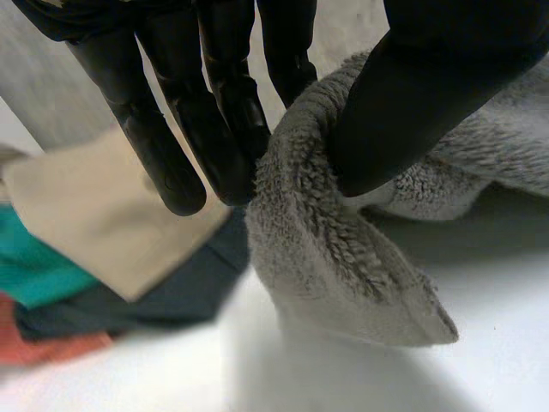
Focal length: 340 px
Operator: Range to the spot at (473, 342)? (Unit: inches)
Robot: 6.7 in
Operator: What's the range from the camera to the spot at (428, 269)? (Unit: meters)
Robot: 0.217 m
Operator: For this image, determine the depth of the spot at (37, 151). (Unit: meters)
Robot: 0.617 m
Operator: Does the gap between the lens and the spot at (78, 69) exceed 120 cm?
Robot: No
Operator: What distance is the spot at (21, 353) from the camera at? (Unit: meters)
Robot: 0.317 m
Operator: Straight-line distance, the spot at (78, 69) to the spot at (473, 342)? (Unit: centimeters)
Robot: 71.8 cm
